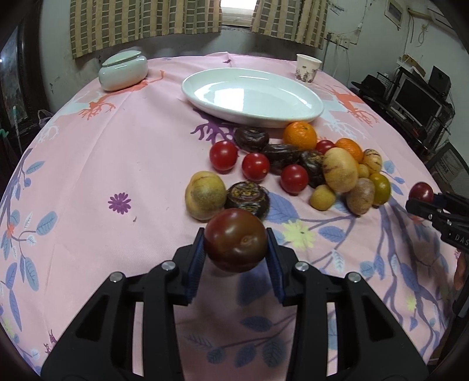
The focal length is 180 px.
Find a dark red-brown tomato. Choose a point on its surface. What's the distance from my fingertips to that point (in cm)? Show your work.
Where the fingertips would meet: at (234, 233), depth ≈ 13.1 cm
Dark red-brown tomato: at (236, 245), depth ≈ 9.2 cm
Forward = object depth - fingertip depth = 9.2 - 13.1 = -3.9 cm
Right of the fingertips ≈ 0.1 cm
Down from the fingertips ≈ -0.4 cm
Total distance = sqrt(forward^2 + right^2 + down^2) = sqrt((-3.9)^2 + 0.1^2 + (-0.4)^2) = 3.9 cm
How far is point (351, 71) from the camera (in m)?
0.980
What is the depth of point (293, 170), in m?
0.169
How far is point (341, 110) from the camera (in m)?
0.340
